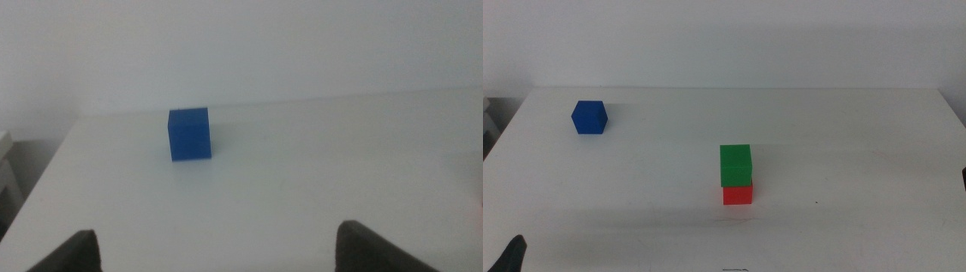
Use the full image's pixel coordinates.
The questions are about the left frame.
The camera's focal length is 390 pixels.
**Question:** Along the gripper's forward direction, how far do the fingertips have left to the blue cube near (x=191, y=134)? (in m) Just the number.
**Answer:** 0.351

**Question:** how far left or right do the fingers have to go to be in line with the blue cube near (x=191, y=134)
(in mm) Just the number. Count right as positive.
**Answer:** -25

